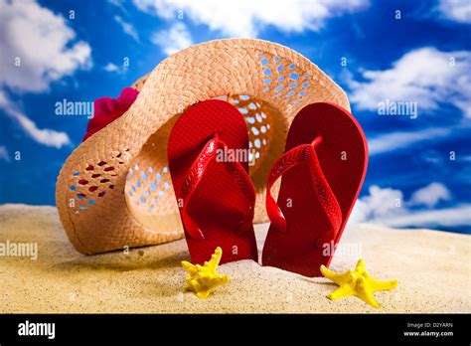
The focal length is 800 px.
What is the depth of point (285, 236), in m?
1.004
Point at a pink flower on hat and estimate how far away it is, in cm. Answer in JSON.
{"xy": [109, 110], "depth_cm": 100.5}
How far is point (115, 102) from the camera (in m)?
1.007
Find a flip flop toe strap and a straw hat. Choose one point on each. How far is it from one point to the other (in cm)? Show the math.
Flip flop toe strap: pixel (315, 183), depth ≈ 93.8 cm
Straw hat: pixel (137, 140), depth ≈ 96.7 cm
Gap in the image plane ≈ 21.9 cm
Depth gap = 96.7 − 93.8 = 2.9 cm
Distance = √(gap in the image plane² + depth gap²) = √(21.9² + 2.9²) = 22.1 cm
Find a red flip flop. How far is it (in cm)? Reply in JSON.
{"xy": [314, 188], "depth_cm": 94.4}
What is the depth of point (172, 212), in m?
1.190
